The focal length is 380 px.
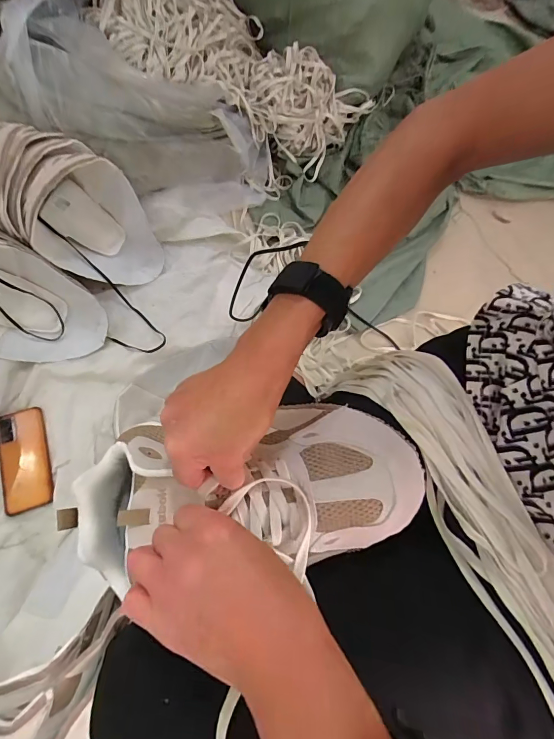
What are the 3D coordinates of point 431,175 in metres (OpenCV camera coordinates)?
(0.098, -0.129, 0.251)

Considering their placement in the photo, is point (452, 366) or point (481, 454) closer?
point (481, 454)

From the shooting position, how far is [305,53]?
2.353 feet

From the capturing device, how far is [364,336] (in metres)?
0.762

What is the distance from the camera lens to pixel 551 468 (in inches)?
11.94

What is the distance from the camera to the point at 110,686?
270mm

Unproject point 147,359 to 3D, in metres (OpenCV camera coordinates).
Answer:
(-0.244, -0.025, 0.671)

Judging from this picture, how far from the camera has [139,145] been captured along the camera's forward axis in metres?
0.619

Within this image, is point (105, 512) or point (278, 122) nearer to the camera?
point (105, 512)

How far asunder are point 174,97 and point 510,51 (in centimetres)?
102.9

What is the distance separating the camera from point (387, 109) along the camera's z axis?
35.82 inches

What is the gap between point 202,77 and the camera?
0.689 m

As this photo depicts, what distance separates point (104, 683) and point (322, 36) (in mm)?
1037

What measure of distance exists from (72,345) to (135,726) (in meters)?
0.569

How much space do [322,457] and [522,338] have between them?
0.646ft

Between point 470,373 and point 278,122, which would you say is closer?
point 470,373

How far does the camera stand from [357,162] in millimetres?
808

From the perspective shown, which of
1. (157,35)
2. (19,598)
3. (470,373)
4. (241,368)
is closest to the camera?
(241,368)

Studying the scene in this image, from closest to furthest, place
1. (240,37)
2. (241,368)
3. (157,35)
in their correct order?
(241,368) < (157,35) < (240,37)

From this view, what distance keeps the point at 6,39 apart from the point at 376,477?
876 mm

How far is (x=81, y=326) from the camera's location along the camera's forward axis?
66.5 centimetres

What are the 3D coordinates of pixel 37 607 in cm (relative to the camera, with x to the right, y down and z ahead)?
(-35.2, 33.9, 54.0)

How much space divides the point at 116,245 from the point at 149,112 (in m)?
0.236
